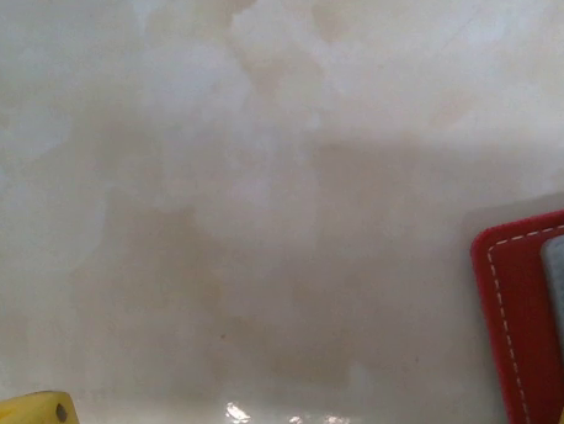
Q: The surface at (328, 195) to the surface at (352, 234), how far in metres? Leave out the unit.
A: 0.010
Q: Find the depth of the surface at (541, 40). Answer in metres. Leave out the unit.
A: 0.094
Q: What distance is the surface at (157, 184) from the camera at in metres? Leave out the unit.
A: 0.108
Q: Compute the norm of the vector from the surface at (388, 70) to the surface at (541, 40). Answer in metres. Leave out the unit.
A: 0.030
